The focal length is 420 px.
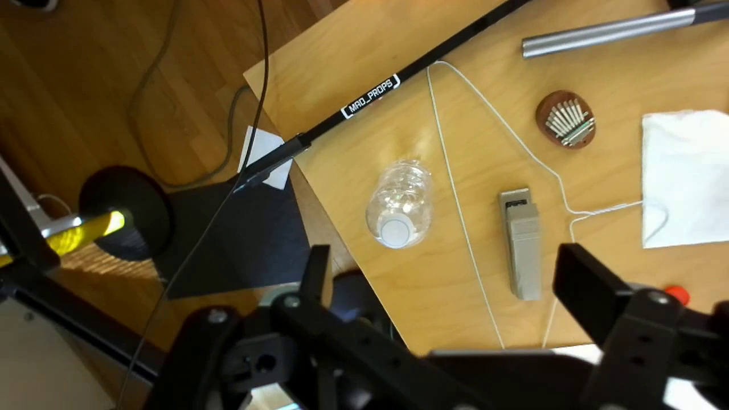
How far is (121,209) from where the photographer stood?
4.939 feet

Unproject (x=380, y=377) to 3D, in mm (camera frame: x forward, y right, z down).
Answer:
(81, 3, 33)

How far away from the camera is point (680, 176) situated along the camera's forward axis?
0.480 metres

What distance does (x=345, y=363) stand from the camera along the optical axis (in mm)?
87

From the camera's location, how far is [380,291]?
592 mm

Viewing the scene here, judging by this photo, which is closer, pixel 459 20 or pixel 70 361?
pixel 459 20

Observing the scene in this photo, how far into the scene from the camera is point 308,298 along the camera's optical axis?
117 millimetres

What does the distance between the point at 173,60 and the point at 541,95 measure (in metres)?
1.253

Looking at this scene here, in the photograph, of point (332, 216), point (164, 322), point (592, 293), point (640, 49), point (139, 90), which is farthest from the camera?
point (164, 322)

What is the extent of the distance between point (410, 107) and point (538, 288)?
0.883 feet

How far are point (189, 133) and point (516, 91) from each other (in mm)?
1225

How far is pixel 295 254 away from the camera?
1.491m

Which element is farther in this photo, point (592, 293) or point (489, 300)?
point (489, 300)

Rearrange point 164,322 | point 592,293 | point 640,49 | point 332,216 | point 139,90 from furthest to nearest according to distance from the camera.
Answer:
point 164,322
point 139,90
point 332,216
point 640,49
point 592,293

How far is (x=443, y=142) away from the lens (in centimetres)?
51.3

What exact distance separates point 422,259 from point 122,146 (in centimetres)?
134.3

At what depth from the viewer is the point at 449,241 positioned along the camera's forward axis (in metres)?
0.552

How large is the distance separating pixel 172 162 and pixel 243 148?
0.278 metres

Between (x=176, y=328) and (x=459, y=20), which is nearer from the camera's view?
(x=459, y=20)

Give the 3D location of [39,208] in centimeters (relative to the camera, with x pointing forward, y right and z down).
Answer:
(150.9, -118.4, 0.6)

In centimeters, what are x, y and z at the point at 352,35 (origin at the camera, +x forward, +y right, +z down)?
(49.2, -1.7, -20.3)

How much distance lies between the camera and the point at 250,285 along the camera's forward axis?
5.137 ft

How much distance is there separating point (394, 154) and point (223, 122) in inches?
40.46
